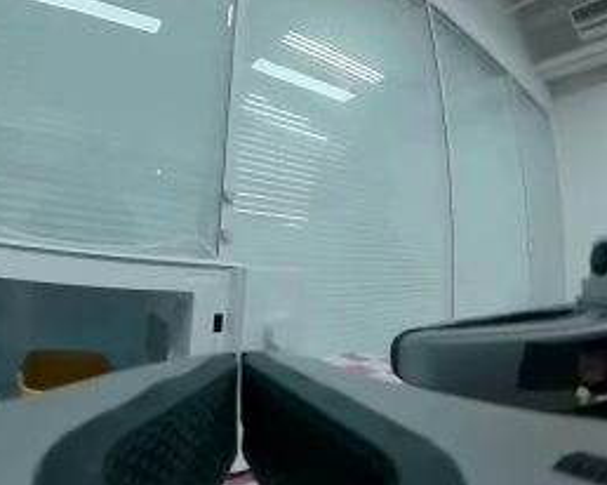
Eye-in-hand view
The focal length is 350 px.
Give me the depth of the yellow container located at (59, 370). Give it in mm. 415 mm
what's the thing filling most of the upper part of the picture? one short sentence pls it's a wall of glass panels with light reflections on it.
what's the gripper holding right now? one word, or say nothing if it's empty nothing
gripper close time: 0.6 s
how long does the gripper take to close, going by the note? 0.6 seconds
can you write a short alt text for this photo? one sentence a closed dark gripper in a room, pointing toward large glass panels and a white-framed box.
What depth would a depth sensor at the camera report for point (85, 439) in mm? 55 mm
